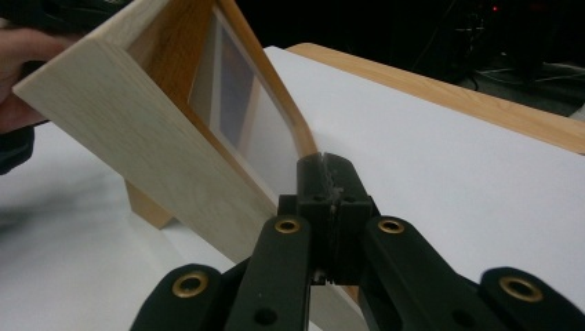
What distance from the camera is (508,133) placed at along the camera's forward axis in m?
0.323

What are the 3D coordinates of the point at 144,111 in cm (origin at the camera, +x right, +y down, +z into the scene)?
(-3.6, -1.3, 7.2)

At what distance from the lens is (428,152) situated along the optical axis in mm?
315

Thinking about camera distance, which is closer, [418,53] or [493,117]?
[493,117]

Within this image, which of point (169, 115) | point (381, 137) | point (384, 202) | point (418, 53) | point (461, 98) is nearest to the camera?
point (169, 115)

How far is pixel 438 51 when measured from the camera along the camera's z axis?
53.52 inches

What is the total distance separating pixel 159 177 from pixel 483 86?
1.865 m

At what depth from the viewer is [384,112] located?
1.262 ft

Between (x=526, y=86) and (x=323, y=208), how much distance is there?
1906 mm

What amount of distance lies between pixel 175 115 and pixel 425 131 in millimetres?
325

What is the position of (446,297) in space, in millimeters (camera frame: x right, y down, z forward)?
(26, 22, 50)

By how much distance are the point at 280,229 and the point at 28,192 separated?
1.307 feet

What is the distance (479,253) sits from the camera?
22.0 centimetres

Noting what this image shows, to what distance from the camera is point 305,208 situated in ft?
0.260

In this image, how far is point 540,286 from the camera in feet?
0.178

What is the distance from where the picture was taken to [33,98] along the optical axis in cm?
7.0

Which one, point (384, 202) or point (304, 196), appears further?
point (384, 202)

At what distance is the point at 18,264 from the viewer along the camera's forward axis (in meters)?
0.261

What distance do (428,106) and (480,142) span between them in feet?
0.285

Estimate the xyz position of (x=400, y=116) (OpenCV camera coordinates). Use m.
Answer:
(0.135, -0.061, 0.373)

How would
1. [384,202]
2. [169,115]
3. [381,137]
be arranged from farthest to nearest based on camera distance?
[381,137] > [384,202] > [169,115]

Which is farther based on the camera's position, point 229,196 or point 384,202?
point 384,202

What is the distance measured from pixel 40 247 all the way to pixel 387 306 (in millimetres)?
327
